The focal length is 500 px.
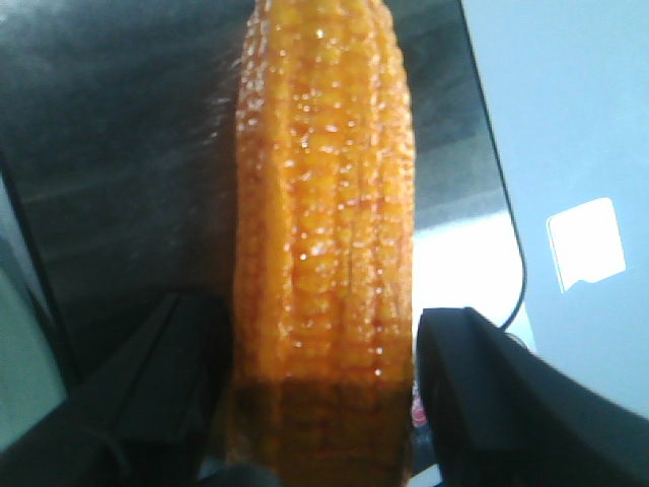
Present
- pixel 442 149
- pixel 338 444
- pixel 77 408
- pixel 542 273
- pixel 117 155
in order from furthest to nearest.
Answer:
pixel 542 273, pixel 442 149, pixel 117 155, pixel 338 444, pixel 77 408

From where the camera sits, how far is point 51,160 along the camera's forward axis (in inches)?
4.58

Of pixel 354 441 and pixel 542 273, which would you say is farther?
pixel 542 273

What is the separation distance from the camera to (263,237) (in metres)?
0.102

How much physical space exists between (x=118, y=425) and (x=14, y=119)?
0.077 meters

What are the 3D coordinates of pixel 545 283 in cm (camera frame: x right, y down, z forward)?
(9.7, 2.8, 22.1)

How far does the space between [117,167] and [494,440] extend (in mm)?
100

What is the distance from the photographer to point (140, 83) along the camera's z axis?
0.123m

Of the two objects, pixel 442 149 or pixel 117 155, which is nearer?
pixel 117 155

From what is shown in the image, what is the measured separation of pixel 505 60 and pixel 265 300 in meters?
0.167

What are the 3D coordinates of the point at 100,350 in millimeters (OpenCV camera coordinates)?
(-54, 31, 120)

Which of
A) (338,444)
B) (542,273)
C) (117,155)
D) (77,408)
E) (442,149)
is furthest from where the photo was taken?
(542,273)

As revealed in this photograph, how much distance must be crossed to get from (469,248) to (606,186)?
117 mm

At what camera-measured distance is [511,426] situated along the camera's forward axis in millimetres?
79

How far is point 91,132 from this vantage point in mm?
119

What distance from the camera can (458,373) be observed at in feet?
0.293

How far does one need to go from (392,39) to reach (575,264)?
6.35 inches

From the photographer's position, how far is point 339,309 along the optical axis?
9.9cm

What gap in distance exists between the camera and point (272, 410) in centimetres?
9.7

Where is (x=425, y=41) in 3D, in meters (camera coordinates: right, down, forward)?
(0.031, -0.055, 0.154)

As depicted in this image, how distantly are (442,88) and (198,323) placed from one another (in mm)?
104

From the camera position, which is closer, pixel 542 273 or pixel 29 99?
pixel 29 99

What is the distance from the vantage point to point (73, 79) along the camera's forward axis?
11.8 centimetres
